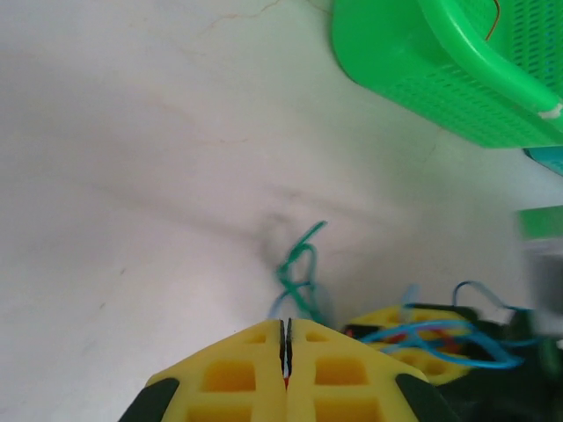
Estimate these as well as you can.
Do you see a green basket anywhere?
yes
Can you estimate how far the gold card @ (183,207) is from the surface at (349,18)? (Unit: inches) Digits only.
not in this picture
